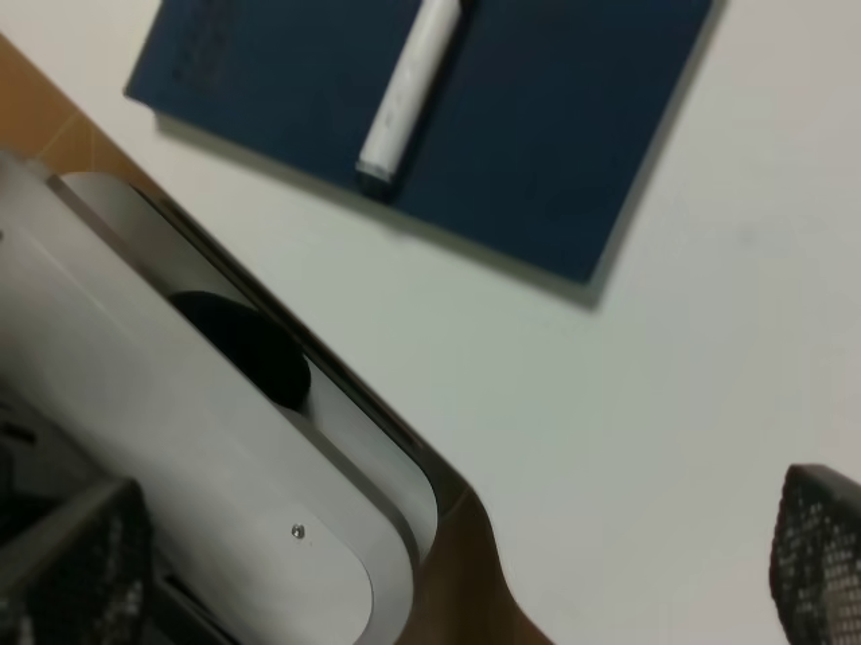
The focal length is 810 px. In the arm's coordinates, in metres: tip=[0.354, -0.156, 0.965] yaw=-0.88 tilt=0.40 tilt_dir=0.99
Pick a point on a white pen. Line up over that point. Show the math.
White pen: pixel (384, 160)
Where the gripper would land: (504, 394)
Offset right in the image: about -0.046 m
Offset up in the image: about 0.095 m
Image right, in the arm's axes = (cos(yaw), sin(yaw)) = (cos(-0.88), sin(-0.88)) = (0.637, -0.771)
Image up, in the arm's axes = (-sin(yaw), cos(yaw)) = (0.771, 0.637)
Move = offset right * image right + offset up * image up = -0.046 * (0.637, -0.771) + 0.095 * (0.771, 0.637) = (0.044, 0.096) m
Target = tip + move = (0.354, -0.156) + (0.044, 0.096) = (0.398, -0.060) m
Distance to move = sqrt(0.044^2 + 0.096^2) = 0.106 m
Lined up before moving (within 0.02 m)? 0.106 >= 0.02, so no
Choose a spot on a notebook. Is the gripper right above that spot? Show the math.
Notebook: pixel (554, 88)
Where the gripper would land: (504, 394)
Offset right in the image: about 0.021 m
Offset up in the image: about 0.126 m
Image right, in the arm's axes = (cos(yaw), sin(yaw)) = (cos(-0.88), sin(-0.88)) = (0.637, -0.771)
Image up, in the arm's axes = (-sin(yaw), cos(yaw)) = (0.771, 0.637)
Move = offset right * image right + offset up * image up = 0.021 * (0.637, -0.771) + 0.126 * (0.771, 0.637) = (0.111, 0.064) m
Target = tip + move = (0.354, -0.156) + (0.111, 0.064) = (0.465, -0.092) m
Distance to move = sqrt(0.111^2 + 0.064^2) = 0.128 m
Lined up (within 0.02 m)? 0.128 >= 0.02, so no
